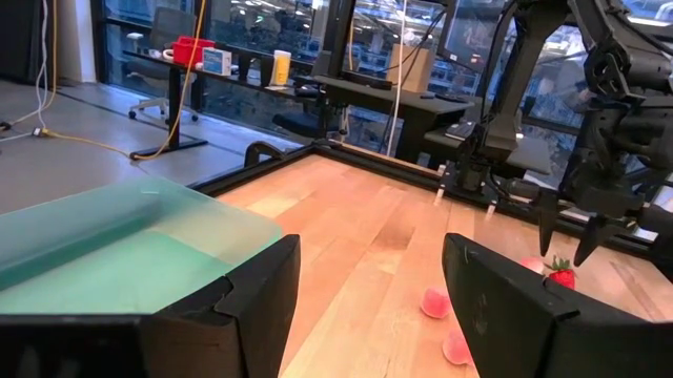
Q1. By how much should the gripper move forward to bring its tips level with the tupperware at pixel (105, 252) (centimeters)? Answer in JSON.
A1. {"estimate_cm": 20.9}

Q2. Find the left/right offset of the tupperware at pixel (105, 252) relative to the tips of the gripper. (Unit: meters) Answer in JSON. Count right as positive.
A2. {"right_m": -0.253}

